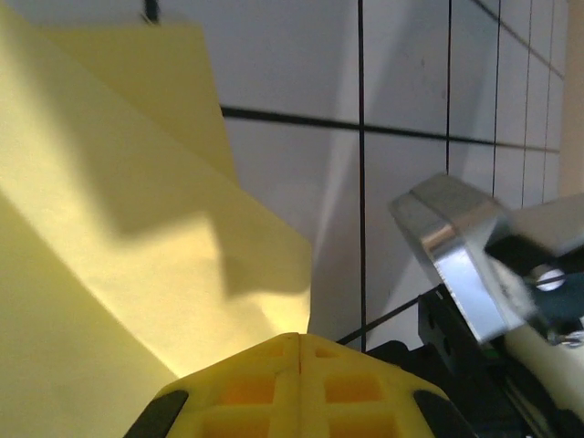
**Which side would I find the folded yellow paper near (x=119, y=237) on relative to my fingers, left or right?**
left

**From where this photo was taken, how far away is the silver bracket near (x=461, y=265)? Answer in meters.**
0.092 meters

**Which way, up or down in the wrist camera picture, should the jaws move so they point straight at the silver bracket near (x=461, y=265)?**
up

